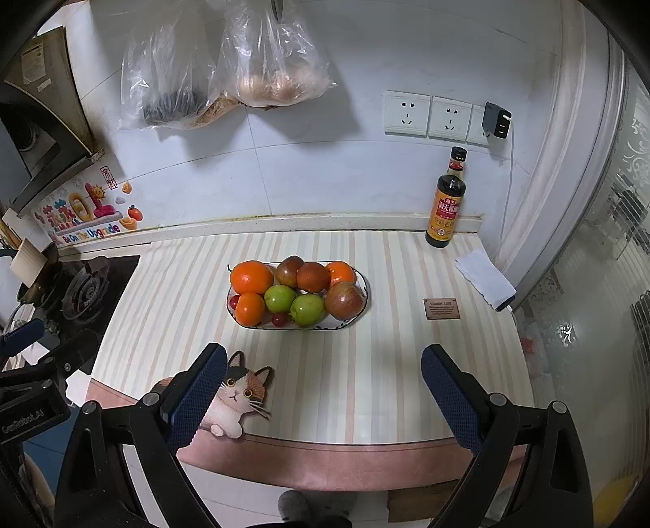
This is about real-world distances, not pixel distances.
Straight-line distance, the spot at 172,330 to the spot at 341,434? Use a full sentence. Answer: A string stretched from the spot at 172,330 to the spot at 341,434 would measure 15.8 in.
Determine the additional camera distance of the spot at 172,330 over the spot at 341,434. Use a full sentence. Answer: The depth of the spot at 172,330 exceeds that of the spot at 341,434 by 5.3 in.
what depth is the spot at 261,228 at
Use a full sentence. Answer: From the viewpoint of this photo, the spot at 261,228 is 24.6 in away.
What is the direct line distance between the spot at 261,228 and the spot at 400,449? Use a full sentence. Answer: A straight line from the spot at 261,228 to the spot at 400,449 would be 22.6 in long.
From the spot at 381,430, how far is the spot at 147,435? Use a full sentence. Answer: In the real scene, the spot at 381,430 and the spot at 147,435 are separated by 14.6 in, point to point.
